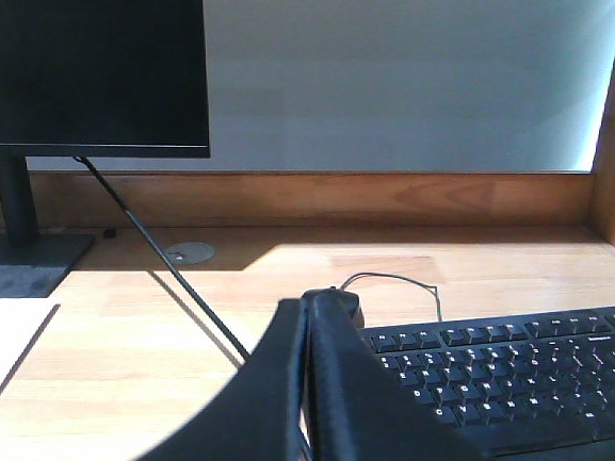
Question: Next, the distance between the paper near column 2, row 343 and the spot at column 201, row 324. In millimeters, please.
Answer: ~178 mm

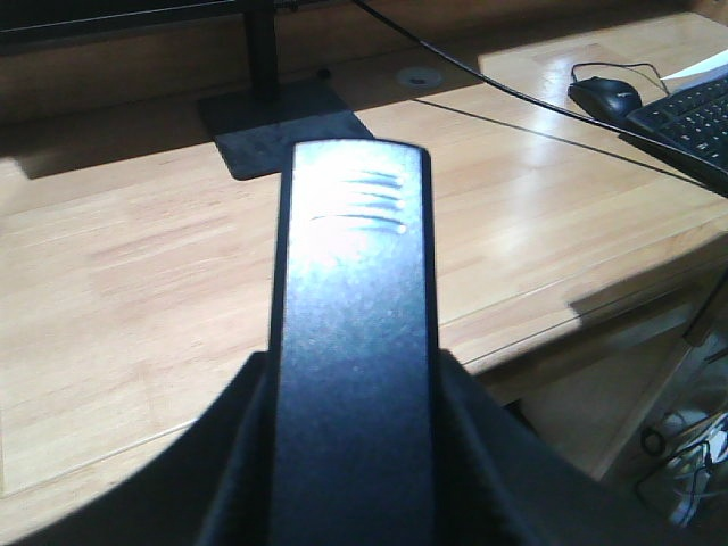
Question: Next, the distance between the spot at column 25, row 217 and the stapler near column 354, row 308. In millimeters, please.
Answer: ~551 mm

